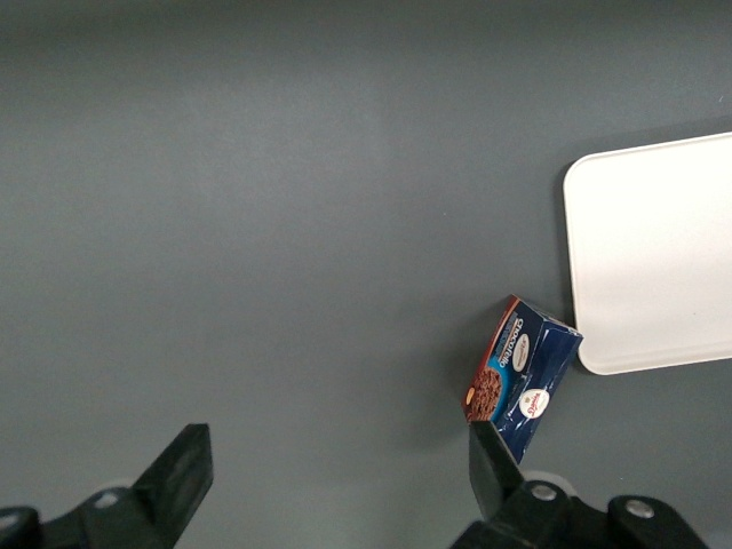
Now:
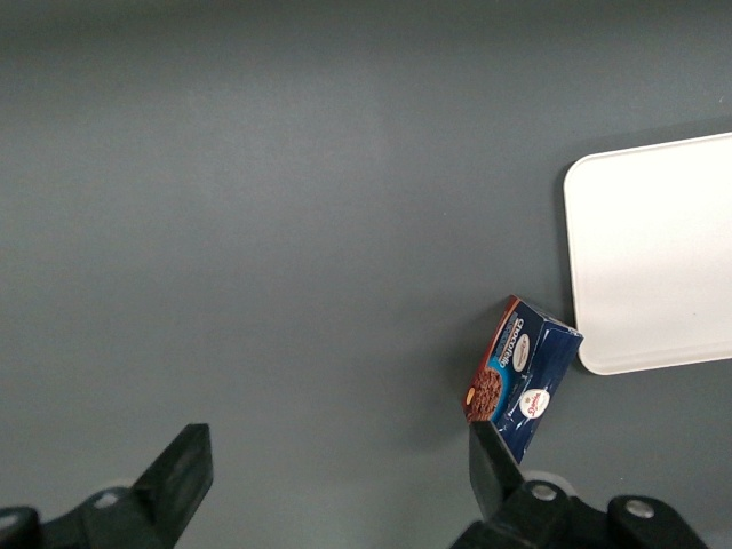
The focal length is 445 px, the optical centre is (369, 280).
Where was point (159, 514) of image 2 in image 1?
on the gripper
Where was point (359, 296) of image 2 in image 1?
[366, 296]
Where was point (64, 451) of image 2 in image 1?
[14, 343]
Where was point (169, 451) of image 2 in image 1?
on the gripper
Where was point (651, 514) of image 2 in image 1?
on the gripper
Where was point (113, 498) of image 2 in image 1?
on the gripper
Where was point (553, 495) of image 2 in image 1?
on the gripper
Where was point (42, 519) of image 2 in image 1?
on the gripper
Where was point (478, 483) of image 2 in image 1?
on the gripper
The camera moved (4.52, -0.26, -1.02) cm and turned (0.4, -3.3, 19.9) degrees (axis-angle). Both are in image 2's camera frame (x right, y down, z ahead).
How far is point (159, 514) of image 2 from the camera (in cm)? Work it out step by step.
In image 1: it moves with the camera, so can't triangulate
Depth: about 11.3 cm
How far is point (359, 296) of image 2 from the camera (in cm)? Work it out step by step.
In image 1: (366, 296)
Lens distortion: small
With the camera's turn undone = (366, 296) rotated by (-0.4, 3.3, -19.9) degrees = (397, 295)
Shift in x = 397 - 359 = 38 px
Pixels from centre = 397 - 369 = 28 px
Depth = (focal length * move right - pixels from centre * move ahead) / shift = (445 * 4.52 - 28 * (-1.02)) / 38 = (2011.4 - (-28.56)) / 38 = 2039.96 / 38 = 53.7 cm
